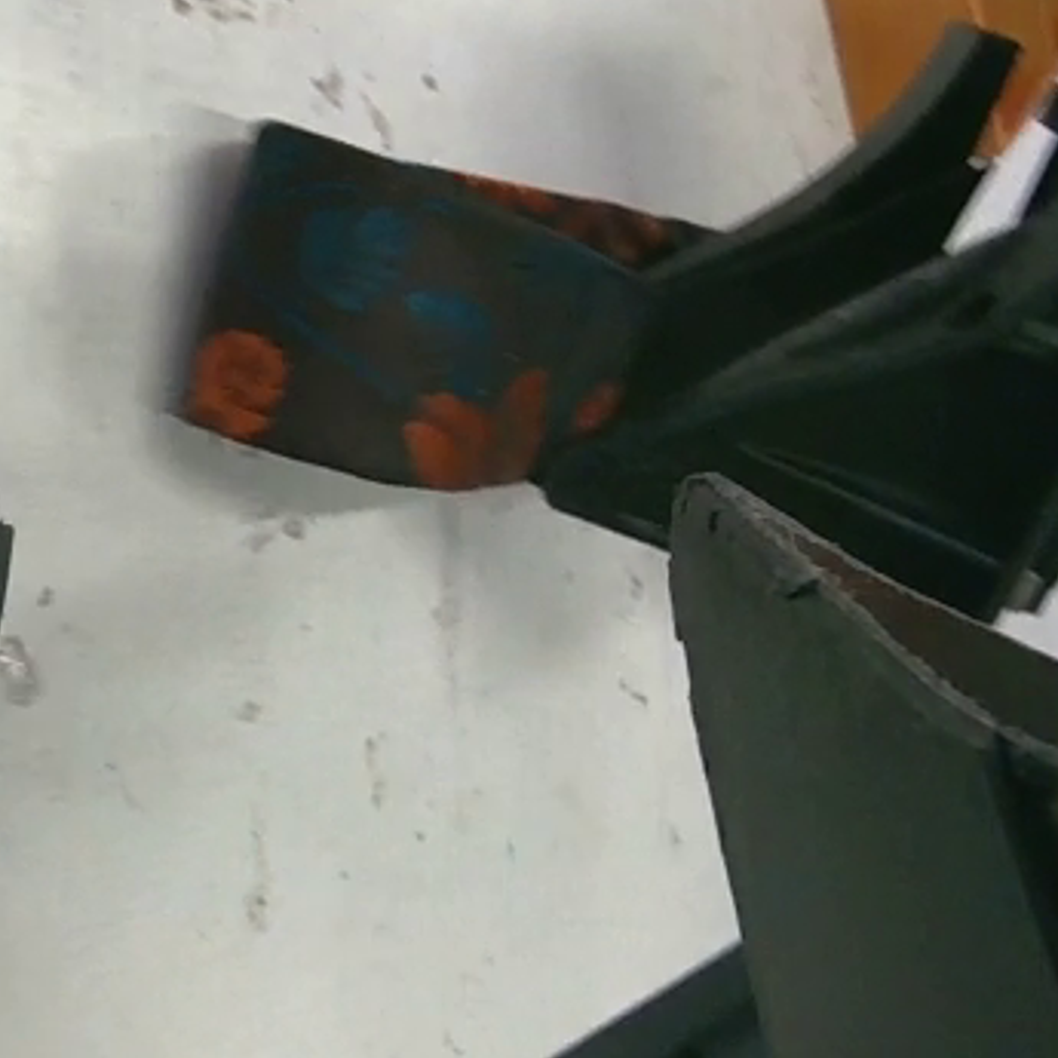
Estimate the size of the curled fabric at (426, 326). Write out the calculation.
Physical span ≈ 7.9 cm
Endpoints: (212, 275), (624, 373)
Span in the image = √((624 - 212)² + (373 - 275)²) = 423 px
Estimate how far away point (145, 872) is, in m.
0.223
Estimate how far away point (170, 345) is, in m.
0.233
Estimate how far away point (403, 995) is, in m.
0.271
